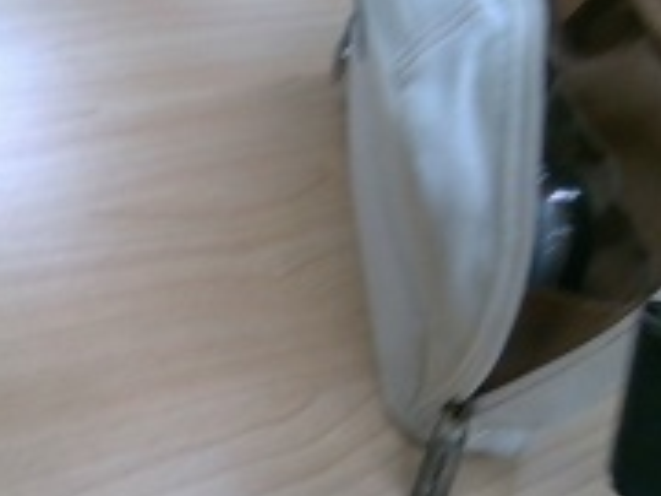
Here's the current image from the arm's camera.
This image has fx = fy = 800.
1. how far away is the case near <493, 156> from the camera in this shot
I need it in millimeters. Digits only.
186
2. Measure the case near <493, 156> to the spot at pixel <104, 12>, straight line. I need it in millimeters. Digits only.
247
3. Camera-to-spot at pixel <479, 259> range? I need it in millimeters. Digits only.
190
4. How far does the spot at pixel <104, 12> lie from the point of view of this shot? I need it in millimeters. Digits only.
369
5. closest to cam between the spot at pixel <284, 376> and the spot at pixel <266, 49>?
spot at pixel <284, 376>
